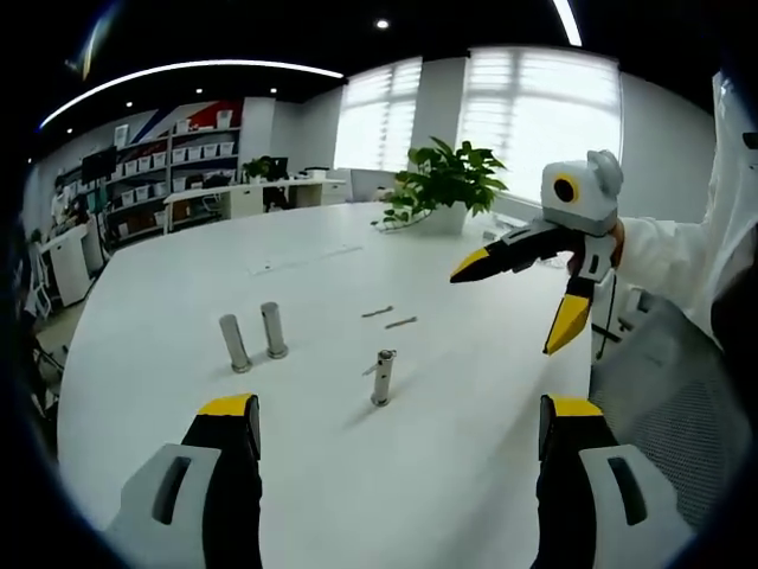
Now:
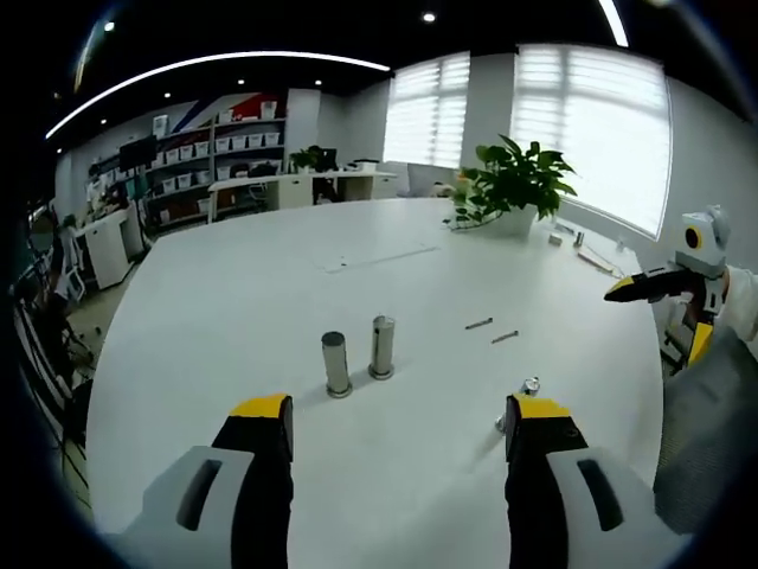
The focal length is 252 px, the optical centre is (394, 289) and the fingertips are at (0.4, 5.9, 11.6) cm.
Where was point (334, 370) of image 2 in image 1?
[234, 351]
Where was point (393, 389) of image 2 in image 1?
[289, 368]
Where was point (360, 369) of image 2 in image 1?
[259, 351]
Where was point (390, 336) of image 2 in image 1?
[275, 319]
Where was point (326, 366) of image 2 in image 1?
[226, 345]
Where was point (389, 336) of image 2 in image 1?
[274, 319]
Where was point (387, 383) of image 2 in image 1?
[283, 362]
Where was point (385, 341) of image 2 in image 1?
[272, 324]
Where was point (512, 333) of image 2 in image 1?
[409, 319]
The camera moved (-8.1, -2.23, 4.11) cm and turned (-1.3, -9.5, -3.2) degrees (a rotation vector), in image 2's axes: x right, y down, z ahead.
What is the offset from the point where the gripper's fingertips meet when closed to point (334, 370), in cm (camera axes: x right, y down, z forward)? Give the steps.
Match in image 1: (234, 351)
Lens distortion: too large to triangulate
Estimated depth ~ 20.2 cm
Right of the camera ~ -5.1 cm
Down from the camera ~ 6.8 cm
From the fingertips = (right, down, depth) - fingertips = (-5.1, 6.8, 20.2) - (0.4, 5.9, 11.6) = (-5.5, 0.9, 8.6) cm
Between the fingers? no
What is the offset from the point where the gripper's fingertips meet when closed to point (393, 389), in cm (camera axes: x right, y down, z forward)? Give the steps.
Match in image 1: (289, 368)
Lens distortion: too large to triangulate
Estimated depth ~ 23.1 cm
Right of the camera ~ -0.1 cm
Down from the camera ~ 9.7 cm
From the fingertips = (right, down, depth) - fingertips = (-0.1, 9.7, 23.1) - (0.4, 5.9, 11.6) = (-0.5, 3.8, 11.5) cm
Between the fingers? no
